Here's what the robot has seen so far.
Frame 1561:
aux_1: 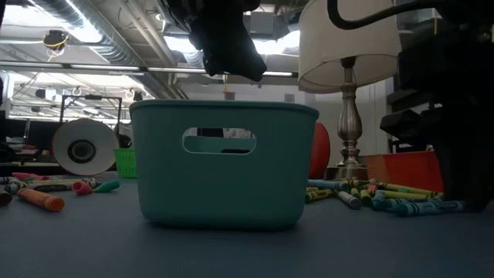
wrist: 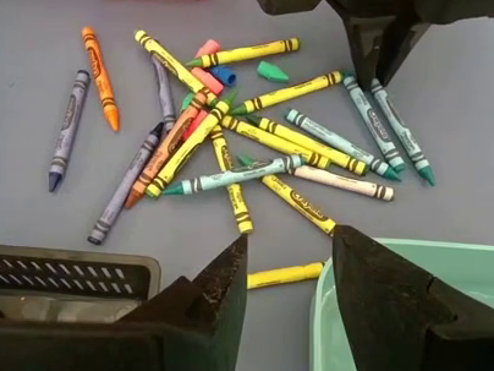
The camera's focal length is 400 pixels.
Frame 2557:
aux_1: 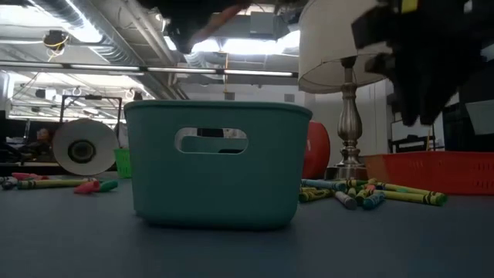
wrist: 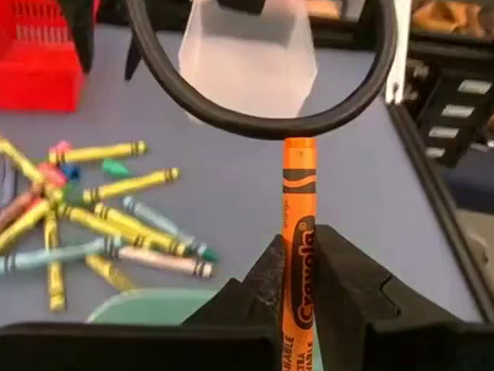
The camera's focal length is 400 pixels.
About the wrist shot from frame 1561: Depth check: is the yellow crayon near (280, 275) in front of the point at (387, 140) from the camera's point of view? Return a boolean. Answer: true
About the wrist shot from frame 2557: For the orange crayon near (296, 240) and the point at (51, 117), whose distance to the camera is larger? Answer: the point at (51, 117)
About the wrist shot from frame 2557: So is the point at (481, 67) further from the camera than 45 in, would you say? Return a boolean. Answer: false
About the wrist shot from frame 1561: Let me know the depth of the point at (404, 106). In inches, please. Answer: 11.6 in
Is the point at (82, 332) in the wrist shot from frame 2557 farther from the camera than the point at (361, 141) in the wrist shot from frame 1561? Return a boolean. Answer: false
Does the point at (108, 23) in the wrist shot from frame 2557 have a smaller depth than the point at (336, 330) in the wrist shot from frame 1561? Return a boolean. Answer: false
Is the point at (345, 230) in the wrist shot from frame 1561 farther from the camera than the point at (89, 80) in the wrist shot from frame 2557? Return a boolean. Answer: false
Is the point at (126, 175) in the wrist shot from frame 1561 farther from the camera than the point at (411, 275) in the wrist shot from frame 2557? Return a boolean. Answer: false
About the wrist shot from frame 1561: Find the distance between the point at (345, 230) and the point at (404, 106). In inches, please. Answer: 9.0 in
